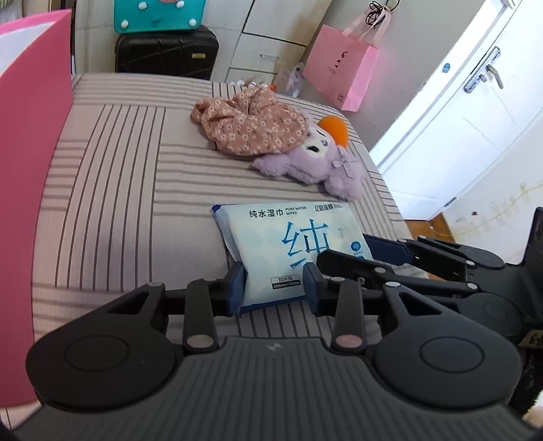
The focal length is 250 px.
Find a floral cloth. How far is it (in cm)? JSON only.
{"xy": [249, 124], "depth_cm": 21.2}
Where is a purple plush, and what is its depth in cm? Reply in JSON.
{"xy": [317, 161], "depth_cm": 23.1}
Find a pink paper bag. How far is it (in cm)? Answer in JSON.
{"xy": [340, 64], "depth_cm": 77.5}
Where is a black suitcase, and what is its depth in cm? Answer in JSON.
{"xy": [170, 52], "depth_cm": 64.3}
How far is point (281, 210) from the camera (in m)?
0.194
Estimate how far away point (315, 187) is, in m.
0.255
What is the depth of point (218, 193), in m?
0.207
